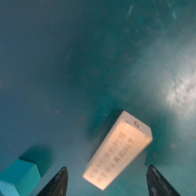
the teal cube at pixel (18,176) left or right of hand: left
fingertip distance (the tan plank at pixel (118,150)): 2.6 centimetres
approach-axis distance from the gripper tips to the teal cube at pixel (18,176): 2.0 centimetres
